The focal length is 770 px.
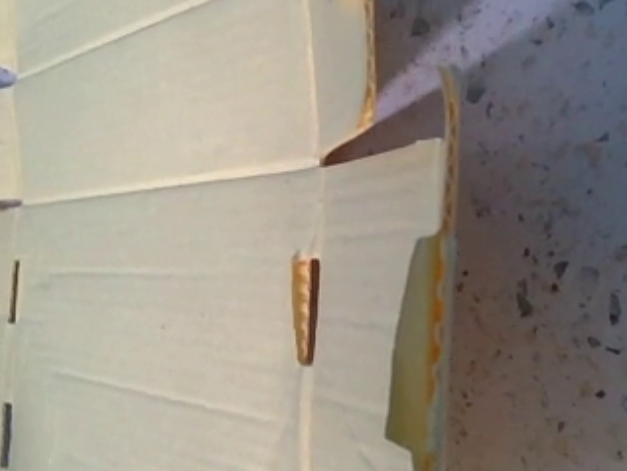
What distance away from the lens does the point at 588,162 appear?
0.377ft

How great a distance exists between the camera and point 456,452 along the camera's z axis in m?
0.14

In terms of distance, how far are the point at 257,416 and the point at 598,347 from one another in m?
0.08

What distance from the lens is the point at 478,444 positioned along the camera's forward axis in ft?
0.44

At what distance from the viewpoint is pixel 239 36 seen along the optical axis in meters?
0.17

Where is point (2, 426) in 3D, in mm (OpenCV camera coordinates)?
(-99, 62, 264)

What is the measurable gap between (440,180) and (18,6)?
0.17 m

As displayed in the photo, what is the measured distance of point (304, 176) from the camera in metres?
0.16

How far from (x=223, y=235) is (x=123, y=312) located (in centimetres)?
4.8

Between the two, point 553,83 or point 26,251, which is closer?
point 553,83

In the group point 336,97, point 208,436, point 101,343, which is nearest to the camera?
point 336,97

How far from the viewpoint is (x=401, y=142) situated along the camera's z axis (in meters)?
0.14

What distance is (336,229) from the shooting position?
0.490 ft

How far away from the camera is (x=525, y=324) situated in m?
0.12

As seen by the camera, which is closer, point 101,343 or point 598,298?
point 598,298

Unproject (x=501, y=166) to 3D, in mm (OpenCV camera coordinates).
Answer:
(32, -12, 127)

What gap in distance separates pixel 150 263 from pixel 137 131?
34 mm

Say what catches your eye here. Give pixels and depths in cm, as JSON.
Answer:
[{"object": "sheet", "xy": [158, 239], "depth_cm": 19.7}]
